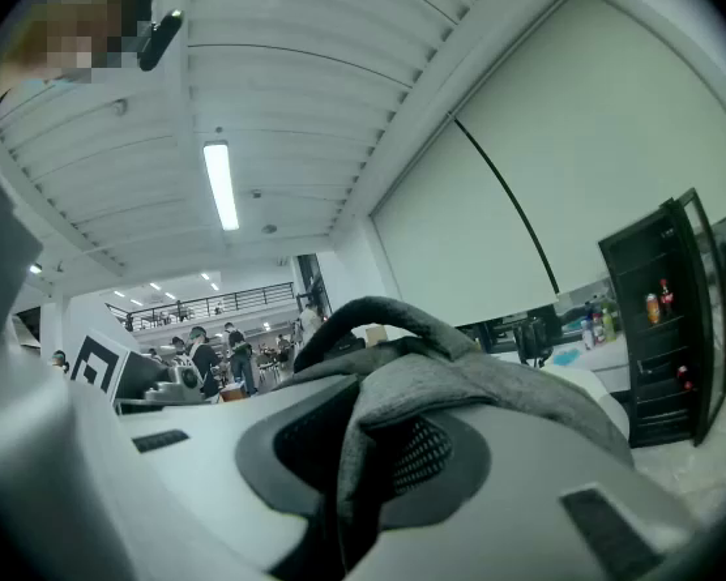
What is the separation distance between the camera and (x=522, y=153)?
0.97 metres

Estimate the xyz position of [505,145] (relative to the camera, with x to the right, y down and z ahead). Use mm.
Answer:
(1065, -1068, 1047)

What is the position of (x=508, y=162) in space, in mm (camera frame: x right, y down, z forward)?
(1079, -937, 1083)

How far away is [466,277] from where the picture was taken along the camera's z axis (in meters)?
1.68

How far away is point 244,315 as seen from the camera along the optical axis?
4.25 meters

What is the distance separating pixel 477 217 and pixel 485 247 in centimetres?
26.3

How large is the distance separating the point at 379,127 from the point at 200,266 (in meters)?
3.13

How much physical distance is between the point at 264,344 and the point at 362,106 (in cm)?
468.2

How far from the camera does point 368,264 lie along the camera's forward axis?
2715 millimetres

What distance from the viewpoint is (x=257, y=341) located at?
4212 millimetres

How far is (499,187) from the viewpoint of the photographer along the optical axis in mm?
1210

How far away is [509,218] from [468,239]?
41.5cm

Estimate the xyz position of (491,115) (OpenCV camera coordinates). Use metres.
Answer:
(1.004, -1.356, 1.034)

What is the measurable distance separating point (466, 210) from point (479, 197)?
0.540ft

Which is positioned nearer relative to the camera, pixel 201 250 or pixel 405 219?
pixel 405 219

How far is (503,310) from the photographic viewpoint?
142.7cm

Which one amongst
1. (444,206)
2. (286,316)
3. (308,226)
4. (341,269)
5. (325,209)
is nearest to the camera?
(444,206)

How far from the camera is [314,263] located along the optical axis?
4457 mm

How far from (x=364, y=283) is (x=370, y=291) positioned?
161 mm

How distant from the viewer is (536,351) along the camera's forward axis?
1.12 m

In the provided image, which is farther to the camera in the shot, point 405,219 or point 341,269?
point 341,269

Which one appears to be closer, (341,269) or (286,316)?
(341,269)

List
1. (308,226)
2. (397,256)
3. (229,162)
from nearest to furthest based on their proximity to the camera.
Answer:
1. (229,162)
2. (397,256)
3. (308,226)
